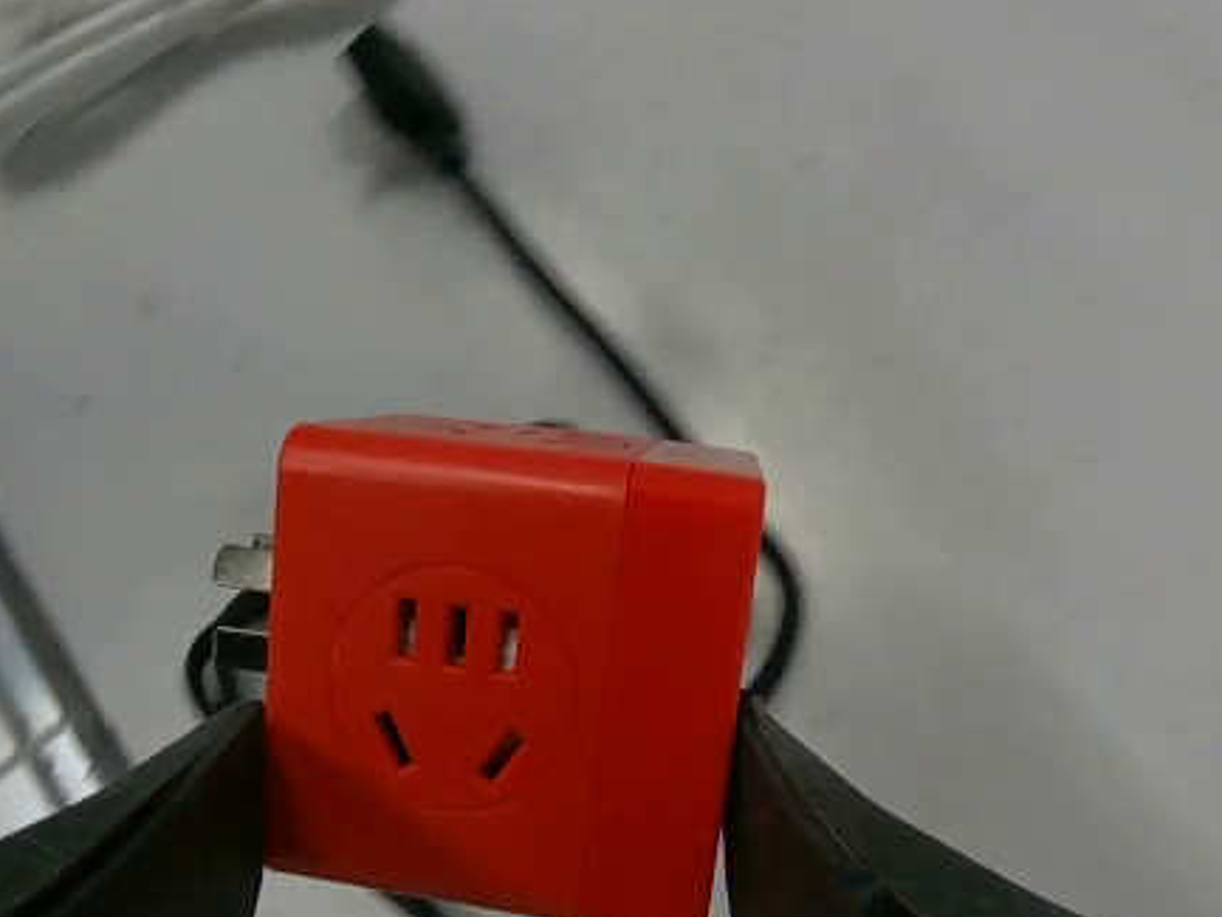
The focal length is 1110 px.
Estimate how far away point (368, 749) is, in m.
0.14
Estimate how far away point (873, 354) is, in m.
0.33
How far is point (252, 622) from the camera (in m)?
0.35
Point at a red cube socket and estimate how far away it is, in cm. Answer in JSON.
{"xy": [515, 599], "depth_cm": 13.3}
